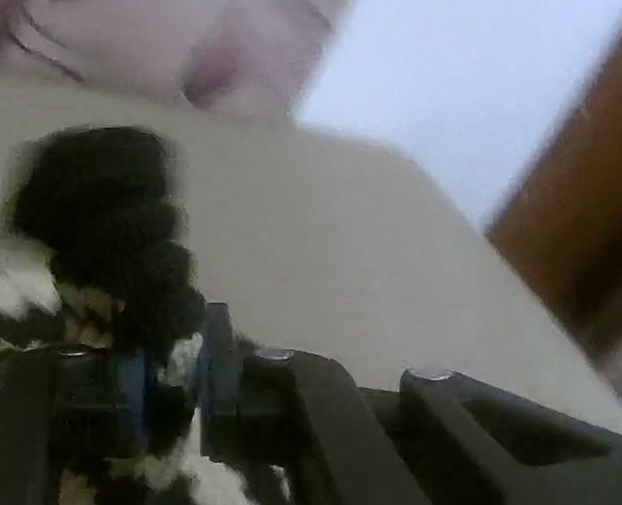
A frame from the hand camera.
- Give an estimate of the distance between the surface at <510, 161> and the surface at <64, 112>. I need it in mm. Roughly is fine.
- About 577mm.
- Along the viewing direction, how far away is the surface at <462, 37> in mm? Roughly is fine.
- About 635mm.
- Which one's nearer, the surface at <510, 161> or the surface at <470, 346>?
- The surface at <470, 346>.
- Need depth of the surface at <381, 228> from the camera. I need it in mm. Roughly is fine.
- About 534mm.
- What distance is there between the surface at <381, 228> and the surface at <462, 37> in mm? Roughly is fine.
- About 222mm.
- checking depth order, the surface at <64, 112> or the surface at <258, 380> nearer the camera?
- The surface at <258, 380>.
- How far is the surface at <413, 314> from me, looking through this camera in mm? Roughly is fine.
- About 461mm.
